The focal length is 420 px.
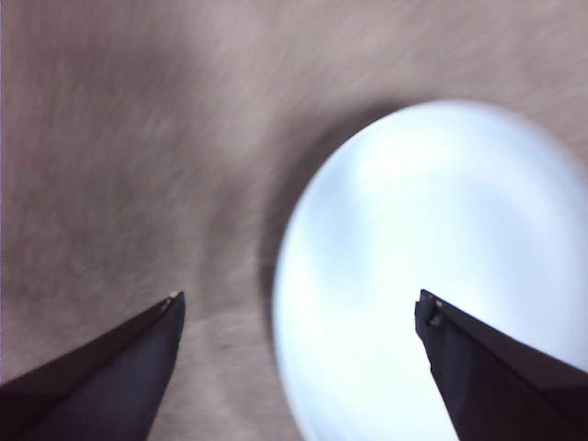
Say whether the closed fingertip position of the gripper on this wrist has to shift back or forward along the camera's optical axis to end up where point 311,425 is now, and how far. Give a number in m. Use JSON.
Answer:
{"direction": "forward", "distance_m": 0.046}

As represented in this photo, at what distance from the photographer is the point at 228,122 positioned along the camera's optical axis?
8.12 inches

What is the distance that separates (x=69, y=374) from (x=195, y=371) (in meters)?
0.108

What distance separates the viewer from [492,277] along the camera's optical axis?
236mm

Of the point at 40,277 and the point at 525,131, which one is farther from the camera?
the point at 525,131

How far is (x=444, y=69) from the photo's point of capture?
0.833 ft

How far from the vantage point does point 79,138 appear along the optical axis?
184mm

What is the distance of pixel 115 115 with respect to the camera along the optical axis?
0.190 m

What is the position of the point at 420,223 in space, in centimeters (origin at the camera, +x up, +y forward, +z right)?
(-0.1, 22.7, 6.5)

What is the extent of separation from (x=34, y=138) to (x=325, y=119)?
0.136 metres

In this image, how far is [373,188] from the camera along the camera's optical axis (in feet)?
0.718

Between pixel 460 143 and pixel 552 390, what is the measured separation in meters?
0.179

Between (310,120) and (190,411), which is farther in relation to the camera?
(310,120)

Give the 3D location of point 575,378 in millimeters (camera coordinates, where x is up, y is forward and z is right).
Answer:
(-30, 79, 52)

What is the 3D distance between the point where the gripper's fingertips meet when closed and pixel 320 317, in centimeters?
7.4

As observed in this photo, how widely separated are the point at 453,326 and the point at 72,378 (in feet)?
0.286

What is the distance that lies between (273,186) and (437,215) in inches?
3.68

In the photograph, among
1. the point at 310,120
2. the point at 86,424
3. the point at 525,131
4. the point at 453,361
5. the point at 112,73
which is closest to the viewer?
the point at 86,424

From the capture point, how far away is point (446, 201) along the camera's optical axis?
234mm

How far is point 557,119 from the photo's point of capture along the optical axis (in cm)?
27.6

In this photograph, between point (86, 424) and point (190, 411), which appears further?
point (190, 411)

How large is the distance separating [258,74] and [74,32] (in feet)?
0.280

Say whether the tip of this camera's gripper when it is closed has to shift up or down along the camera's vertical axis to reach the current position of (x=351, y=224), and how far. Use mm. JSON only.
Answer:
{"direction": "up", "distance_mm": 25}

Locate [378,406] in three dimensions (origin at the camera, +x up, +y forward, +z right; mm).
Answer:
(-91, 206, 38)

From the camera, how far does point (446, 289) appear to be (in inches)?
8.91

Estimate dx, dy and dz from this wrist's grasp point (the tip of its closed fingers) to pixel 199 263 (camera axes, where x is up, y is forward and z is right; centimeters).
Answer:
(0.7, 5.9, -4.6)

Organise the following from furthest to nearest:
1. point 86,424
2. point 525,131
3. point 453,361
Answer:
point 525,131 > point 453,361 > point 86,424
